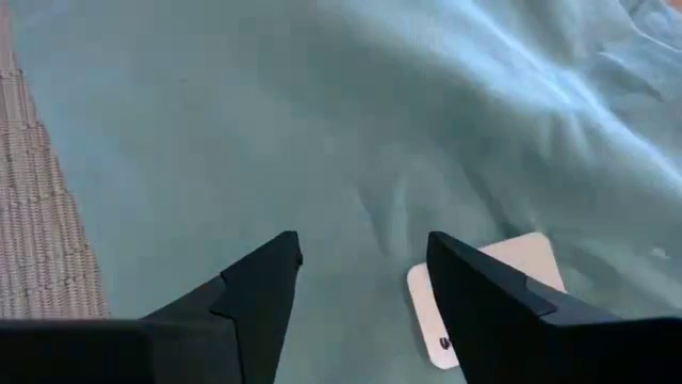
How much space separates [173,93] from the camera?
5.70 inches

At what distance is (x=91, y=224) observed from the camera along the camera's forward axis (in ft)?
0.474

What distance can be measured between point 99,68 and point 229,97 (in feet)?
0.196

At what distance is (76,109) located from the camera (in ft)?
0.485

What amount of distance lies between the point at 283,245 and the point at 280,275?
11 millimetres

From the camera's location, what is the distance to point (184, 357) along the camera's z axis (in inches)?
1.67

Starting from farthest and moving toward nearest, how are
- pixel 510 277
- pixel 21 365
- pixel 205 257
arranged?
pixel 205 257, pixel 510 277, pixel 21 365

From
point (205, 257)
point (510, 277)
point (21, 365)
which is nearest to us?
point (21, 365)

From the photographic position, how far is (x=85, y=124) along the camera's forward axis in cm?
14.7

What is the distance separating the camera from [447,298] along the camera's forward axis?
92 millimetres

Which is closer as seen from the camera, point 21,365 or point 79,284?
point 21,365

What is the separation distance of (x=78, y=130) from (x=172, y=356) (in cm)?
15.0

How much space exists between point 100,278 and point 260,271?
10.8cm

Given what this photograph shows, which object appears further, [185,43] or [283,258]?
[185,43]

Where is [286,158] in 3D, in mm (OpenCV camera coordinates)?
(-23, -14, 142)

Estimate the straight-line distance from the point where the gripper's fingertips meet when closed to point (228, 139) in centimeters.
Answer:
7.8

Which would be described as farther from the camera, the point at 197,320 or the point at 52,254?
the point at 52,254

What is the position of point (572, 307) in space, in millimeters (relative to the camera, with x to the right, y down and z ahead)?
(42, 21, 62)

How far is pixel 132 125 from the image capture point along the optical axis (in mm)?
146

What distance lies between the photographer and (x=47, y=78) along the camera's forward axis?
149 millimetres

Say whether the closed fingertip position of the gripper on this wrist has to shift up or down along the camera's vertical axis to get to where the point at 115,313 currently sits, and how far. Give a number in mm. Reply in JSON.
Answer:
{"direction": "down", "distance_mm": 31}

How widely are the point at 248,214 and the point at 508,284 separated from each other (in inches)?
3.95

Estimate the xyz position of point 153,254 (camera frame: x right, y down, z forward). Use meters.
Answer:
(-0.077, 0.025, 0.142)

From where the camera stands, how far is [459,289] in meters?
0.085

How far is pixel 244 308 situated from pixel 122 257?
11.0 cm

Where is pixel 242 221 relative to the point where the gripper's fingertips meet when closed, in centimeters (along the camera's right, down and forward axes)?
(-5.1, -0.7, 3.1)

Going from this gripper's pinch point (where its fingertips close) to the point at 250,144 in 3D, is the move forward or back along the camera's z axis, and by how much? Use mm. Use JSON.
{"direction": "forward", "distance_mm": 33}
